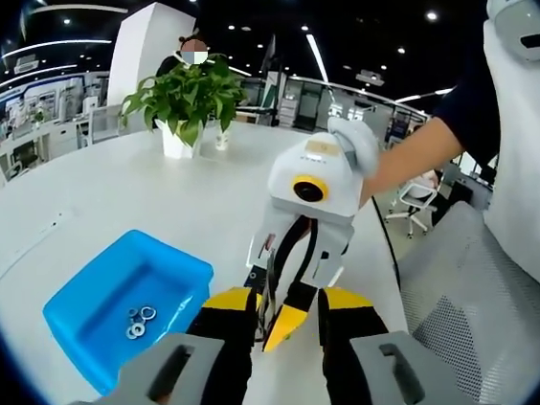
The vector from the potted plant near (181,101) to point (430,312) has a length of 27.2 in.
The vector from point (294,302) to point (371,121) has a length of 228.0 in.
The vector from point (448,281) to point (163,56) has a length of 147.1 in.
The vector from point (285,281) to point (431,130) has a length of 11.5 in.
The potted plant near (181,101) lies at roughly 18.4 in from the camera.
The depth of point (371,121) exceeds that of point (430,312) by 178.5 in.
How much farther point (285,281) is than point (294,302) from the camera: 4.0 in.
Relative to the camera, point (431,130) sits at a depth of 8.0 in.
